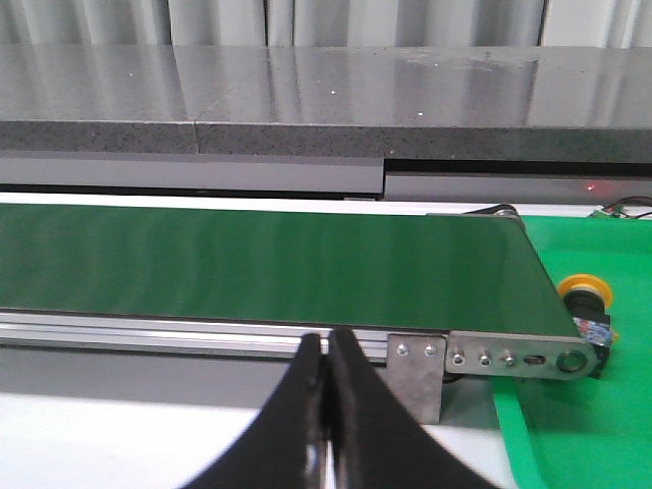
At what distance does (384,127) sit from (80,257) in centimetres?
33.3

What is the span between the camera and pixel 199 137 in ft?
1.887

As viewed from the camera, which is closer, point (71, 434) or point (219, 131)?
point (71, 434)

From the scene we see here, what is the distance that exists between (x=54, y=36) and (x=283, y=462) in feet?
4.423

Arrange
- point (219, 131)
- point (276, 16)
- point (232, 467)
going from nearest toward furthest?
point (232, 467)
point (219, 131)
point (276, 16)

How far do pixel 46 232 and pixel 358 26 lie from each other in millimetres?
867

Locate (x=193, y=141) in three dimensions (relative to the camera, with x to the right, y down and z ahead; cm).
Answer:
(-14.9, -10.5, 57.8)

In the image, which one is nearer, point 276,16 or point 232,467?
point 232,467

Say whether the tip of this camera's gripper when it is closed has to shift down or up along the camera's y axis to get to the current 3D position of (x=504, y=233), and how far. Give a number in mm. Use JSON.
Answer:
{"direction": "up", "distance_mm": 31}

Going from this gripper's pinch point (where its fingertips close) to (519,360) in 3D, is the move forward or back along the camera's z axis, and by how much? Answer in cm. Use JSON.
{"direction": "forward", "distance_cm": 16.7}

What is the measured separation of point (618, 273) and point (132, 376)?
0.420m

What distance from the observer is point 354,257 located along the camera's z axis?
1.182 ft

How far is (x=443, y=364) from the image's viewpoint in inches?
11.48

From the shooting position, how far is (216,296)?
31.9 cm

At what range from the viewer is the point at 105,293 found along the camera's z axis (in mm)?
323

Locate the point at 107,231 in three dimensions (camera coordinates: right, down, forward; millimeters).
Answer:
(-170, -1, 398)

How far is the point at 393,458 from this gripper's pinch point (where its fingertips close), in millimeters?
51

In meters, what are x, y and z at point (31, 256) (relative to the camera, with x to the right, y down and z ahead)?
(-0.211, 0.017, 0.366)

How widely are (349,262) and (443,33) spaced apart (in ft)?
2.850

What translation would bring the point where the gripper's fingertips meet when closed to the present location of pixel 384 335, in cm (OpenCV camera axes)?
(3.3, 2.8, 17.6)

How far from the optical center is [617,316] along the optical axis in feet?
1.330

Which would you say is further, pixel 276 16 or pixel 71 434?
pixel 276 16

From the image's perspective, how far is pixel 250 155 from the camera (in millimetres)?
586

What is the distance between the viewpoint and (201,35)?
1113mm

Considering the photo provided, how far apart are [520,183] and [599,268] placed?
153 millimetres

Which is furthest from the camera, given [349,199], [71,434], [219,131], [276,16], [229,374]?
[276,16]

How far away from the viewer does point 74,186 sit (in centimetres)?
63.5
